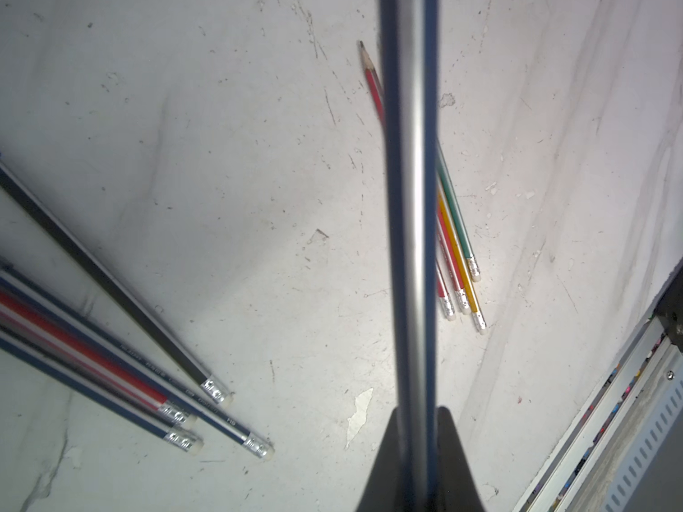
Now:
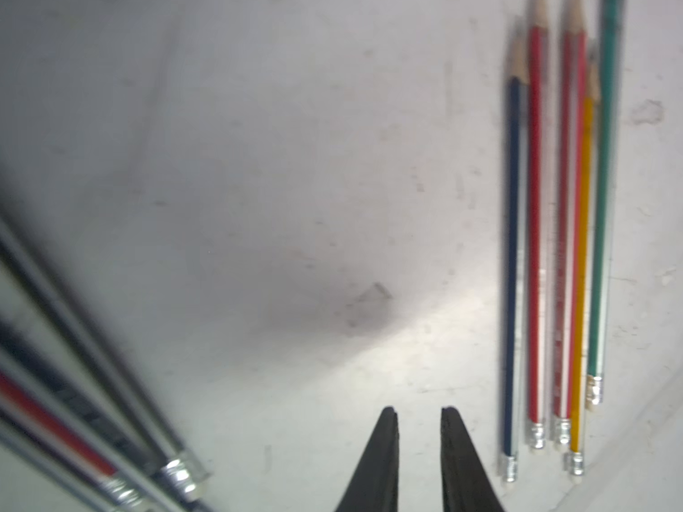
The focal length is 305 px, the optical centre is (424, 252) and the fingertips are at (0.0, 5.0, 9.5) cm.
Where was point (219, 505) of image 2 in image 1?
[243, 416]
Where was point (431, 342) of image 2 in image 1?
[362, 261]
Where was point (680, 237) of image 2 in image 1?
[492, 164]
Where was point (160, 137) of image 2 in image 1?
[164, 169]
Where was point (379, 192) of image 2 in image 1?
[304, 174]
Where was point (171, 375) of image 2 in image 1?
[194, 323]
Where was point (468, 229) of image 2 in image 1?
[364, 185]
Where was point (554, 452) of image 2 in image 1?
[465, 319]
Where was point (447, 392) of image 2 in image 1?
[382, 293]
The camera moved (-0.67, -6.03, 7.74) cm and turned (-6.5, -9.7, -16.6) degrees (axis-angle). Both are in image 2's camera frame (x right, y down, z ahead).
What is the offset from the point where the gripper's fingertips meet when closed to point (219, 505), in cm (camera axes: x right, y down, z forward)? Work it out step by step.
Match in image 1: (243, 416)
Lens distortion: small
Without the rotation = (243, 416) rotated by (6.5, 9.7, 16.6) degrees = (283, 319)
Shift in y = 319 - 505 = -186 px
Pixels from centre = 319 - 252 = 67 px
Depth = (focal length * move down - pixels from centre * move ahead) / shift = (305 * (-6.03) - 67 * 7.74) / (-186) = (-1839.15 - 518.58) / (-186) = -2357.73 / (-186) = 12.7 cm
Right of the camera ~ -8.6 cm
Down from the camera ~ 9.9 cm
Offset = (right, down, depth) - fingertips = (-8.6, 9.9, 12.7) - (0.0, 5.0, 9.5) = (-8.6, 4.9, 3.2) cm
Between the fingers? no
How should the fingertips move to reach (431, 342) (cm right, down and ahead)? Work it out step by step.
Match in image 1: (362, 261)
Lens distortion: small
Without the rotation = (362, 261) rotated by (6.5, 9.7, 16.6) degrees = (419, 216)
Shift in y = 216 - 342 = -126 px
Pixels from centre = 216 - 252 = -36 px
Depth = (focal length * move down - pixels from centre * move ahead) / shift = (305 * (-6.03) - (-36) * 7.74) / (-126) = (-1839.15 - (-278.64)) / (-126) = -1560.51 / (-126) = 12.4 cm
Right of the camera ~ 0.3 cm
Down from the camera ~ 3.4 cm
Offset = (right, down, depth) - fingertips = (0.3, 3.4, 12.4) - (0.0, 5.0, 9.5) = (0.3, -1.6, 2.9) cm
Between the fingers? no
